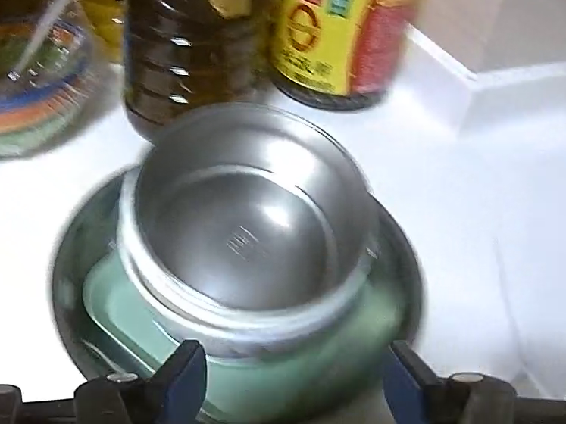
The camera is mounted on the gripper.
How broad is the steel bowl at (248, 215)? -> 11.8 cm
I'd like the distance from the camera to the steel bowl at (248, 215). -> 29.9 cm
